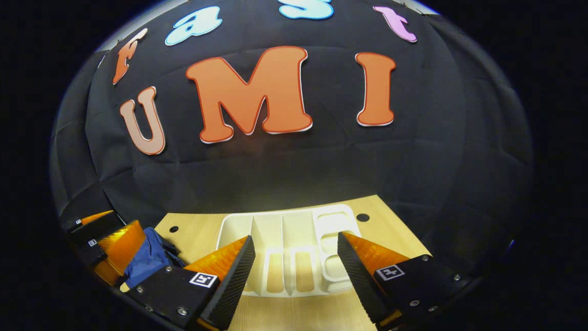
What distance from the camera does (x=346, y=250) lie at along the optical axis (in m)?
0.118

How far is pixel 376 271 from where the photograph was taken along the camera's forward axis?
66 millimetres

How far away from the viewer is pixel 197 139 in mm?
482

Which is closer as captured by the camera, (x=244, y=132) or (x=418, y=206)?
(x=244, y=132)

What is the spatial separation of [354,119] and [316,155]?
0.179 meters

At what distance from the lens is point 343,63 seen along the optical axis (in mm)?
378

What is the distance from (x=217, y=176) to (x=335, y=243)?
0.478m

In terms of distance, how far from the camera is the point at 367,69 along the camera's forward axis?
0.379 meters

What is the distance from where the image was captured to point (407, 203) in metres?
0.628

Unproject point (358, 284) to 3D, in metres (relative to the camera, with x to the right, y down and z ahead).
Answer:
(0.044, 0.090, 0.075)

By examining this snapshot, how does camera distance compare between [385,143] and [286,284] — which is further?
[385,143]

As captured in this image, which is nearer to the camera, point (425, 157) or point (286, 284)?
point (286, 284)

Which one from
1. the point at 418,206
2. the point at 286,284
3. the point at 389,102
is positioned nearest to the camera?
the point at 286,284

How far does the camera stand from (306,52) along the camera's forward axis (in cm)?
35.8

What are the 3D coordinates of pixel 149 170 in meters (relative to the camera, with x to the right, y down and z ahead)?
(-0.647, 0.025, 0.520)

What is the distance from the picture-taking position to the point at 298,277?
1.169 feet

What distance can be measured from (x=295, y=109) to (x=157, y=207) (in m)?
0.867

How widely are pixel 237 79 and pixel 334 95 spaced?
0.287 meters

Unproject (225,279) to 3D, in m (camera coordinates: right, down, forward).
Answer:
(-0.039, 0.076, 0.067)

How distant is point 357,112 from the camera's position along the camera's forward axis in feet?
1.491

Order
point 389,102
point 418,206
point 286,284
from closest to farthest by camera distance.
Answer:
point 286,284 < point 389,102 < point 418,206

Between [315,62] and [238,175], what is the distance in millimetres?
501

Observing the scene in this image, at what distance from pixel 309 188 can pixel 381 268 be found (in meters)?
0.541
